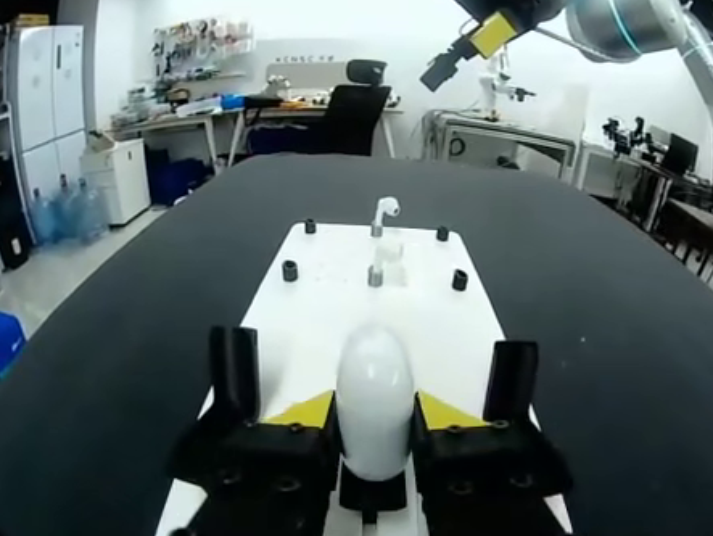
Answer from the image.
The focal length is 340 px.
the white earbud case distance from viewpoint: 106 mm.
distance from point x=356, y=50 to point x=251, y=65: 966 mm.
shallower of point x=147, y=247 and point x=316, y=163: Point x=147, y=247.
